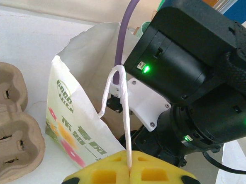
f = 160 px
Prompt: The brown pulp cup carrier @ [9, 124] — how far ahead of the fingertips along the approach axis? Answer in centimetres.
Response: 16.0 cm

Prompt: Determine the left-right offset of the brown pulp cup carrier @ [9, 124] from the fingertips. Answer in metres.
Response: 0.205 m left

